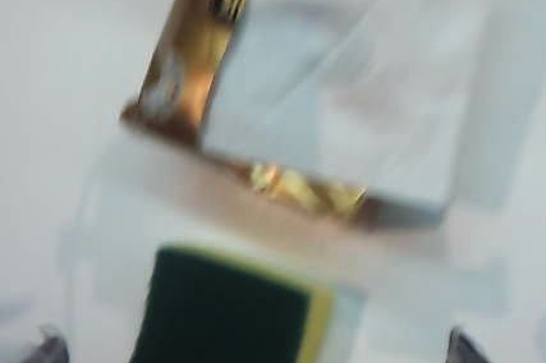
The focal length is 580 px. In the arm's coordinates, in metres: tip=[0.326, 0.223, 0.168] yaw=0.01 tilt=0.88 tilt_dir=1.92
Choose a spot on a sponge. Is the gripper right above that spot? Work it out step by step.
Sponge: pixel (232, 334)
Spot straight below the gripper: (433, 301)
Error right in the picture ≈ -0.071 m
Error up in the picture ≈ -0.013 m
Picture right, in the arm's axes = (cos(yaw), sin(yaw)) = (cos(0.01), sin(0.01)) = (1.000, 0.010)
Picture up, in the arm's axes = (-sin(yaw), cos(yaw)) = (-0.010, 1.000)
Move = error right × picture right + error up × picture up = -0.071 × (1.000, 0.010) + (-0.013) × (-0.010, 1.000) = (-0.071, -0.014) m
Goal = tip + move = (0.326, 0.223) + (-0.071, -0.014) = (0.255, 0.209) m
Length of the move = √((-0.071)² + (-0.014)²) = 0.072 m
Lined up (within 0.02 m)? 0.072 ≥ 0.02, so no
